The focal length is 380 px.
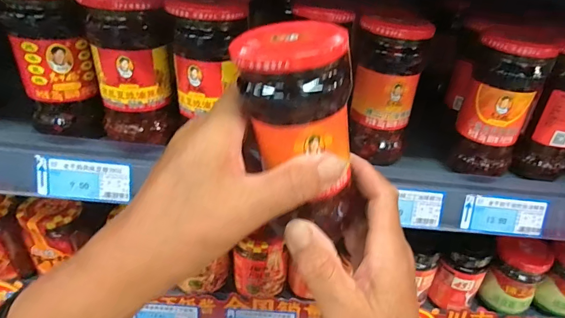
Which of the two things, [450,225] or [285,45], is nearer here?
[285,45]

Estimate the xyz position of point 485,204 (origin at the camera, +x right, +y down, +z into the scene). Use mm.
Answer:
(197, 44, 340)

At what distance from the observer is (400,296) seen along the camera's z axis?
220mm

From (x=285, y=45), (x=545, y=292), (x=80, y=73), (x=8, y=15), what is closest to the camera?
(x=285, y=45)

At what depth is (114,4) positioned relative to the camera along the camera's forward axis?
30.4 cm

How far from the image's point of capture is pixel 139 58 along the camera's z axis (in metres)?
0.330

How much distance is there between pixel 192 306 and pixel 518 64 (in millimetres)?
439

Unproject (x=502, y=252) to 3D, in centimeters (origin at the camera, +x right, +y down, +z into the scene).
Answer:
(26.5, 11.2, 42.0)

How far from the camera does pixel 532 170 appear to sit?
1.129ft

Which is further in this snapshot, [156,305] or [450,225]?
[156,305]

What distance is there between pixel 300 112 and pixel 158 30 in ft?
0.616

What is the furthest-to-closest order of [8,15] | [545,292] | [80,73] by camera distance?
[545,292] → [80,73] → [8,15]

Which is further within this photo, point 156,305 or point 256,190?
point 156,305

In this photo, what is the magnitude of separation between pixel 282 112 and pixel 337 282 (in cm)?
10.5

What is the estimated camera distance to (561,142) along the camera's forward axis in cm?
32.4

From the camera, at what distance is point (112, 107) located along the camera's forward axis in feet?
1.145

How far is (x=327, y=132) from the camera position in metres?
0.215

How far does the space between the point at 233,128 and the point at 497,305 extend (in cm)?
41.5

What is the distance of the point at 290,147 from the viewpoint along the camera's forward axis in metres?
0.217

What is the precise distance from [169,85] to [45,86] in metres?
0.098

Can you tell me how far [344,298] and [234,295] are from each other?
0.907 ft

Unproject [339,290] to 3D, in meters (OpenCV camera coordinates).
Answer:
(0.035, 0.078, 0.218)

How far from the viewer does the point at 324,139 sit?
0.708ft
